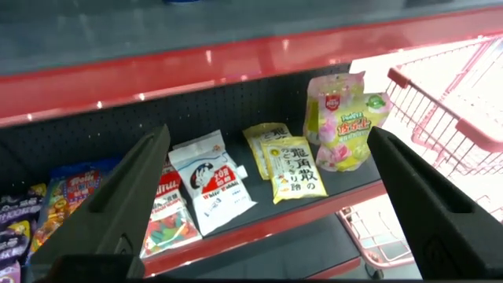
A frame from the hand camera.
### If a detector's box for the plastic-lidded yellow crisp tube landed squarely on the cart, is the box displaced to the right or left of where it belongs?
right

### Which vertical edge of the frame is not the closest one to the cart, right or left?
left

